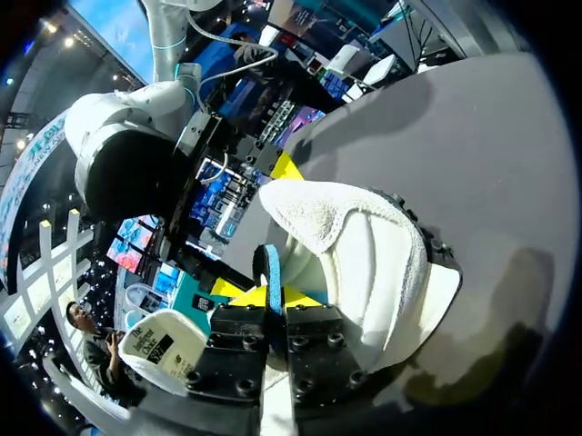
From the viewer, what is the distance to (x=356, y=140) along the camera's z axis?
0.963ft

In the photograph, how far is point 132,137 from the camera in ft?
0.285

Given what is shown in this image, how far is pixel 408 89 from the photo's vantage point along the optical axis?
205 millimetres

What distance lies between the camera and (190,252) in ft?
0.498

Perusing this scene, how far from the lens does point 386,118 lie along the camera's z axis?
0.238 metres

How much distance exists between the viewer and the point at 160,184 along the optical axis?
12.9 cm

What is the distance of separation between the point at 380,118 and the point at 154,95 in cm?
34.7

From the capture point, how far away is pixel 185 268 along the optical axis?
14.9cm

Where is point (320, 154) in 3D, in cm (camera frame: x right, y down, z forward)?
(7.8, -13.8, 40.4)

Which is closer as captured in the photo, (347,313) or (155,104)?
(347,313)

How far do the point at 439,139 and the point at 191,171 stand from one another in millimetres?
233

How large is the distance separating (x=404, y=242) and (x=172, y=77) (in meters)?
0.652

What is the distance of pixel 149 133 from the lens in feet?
0.333

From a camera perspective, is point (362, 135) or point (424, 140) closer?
point (424, 140)

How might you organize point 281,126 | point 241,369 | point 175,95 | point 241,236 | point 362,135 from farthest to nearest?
point 281,126
point 241,236
point 362,135
point 175,95
point 241,369

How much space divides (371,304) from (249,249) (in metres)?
0.490

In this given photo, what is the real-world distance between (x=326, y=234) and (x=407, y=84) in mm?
323

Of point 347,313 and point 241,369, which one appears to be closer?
point 241,369

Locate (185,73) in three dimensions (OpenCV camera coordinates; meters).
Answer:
(-0.298, -0.435, 0.398)

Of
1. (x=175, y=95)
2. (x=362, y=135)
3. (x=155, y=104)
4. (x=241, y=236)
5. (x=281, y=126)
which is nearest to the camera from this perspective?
(x=155, y=104)

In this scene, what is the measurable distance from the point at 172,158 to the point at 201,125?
3.5 centimetres

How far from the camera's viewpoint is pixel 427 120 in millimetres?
157

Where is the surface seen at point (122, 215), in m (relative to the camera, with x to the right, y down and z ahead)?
(-0.118, -0.001, 0.102)
